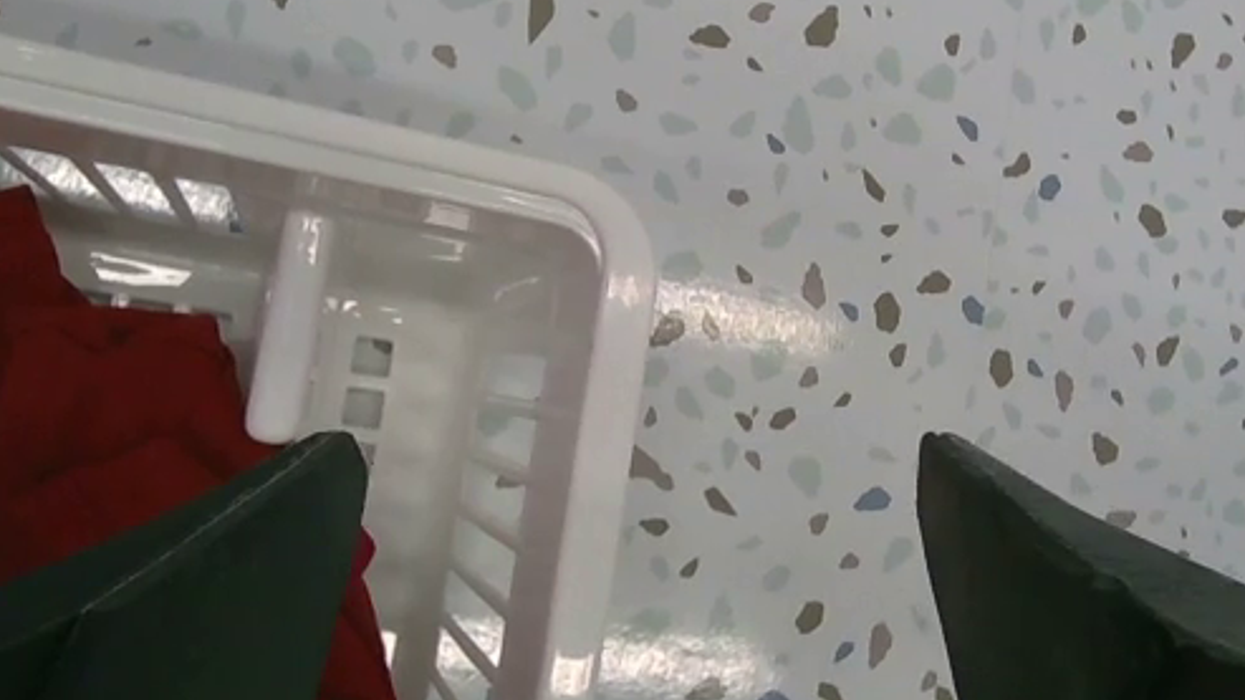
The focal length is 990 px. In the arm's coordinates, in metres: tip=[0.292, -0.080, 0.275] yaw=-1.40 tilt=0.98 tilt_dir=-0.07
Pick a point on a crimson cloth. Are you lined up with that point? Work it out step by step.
Crimson cloth: at (44, 420)
Going straight down, the gripper lands at: (440, 412)
Error right in the picture ≈ -0.117 m
Error up in the picture ≈ 0.000 m
Picture right, in the arm's axes = (cos(yaw), sin(yaw)) = (cos(-1.40), sin(-1.40)) = (0.170, -0.985)
Picture up, in the arm's axes = (-sin(yaw), cos(yaw)) = (0.985, 0.170)
Move = error right · picture right + error up · picture up = -0.117 · (0.170, -0.985) + 0.000 · (0.985, 0.170) = (-0.020, 0.115) m
Target = tip + move = (0.292, -0.080) + (-0.020, 0.115) = (0.272, 0.035) m
Length of the move = √((-0.020)² + 0.115²) = 0.117 m
Lined up (within 0.02 m)? 0.117 ≥ 0.02, so no
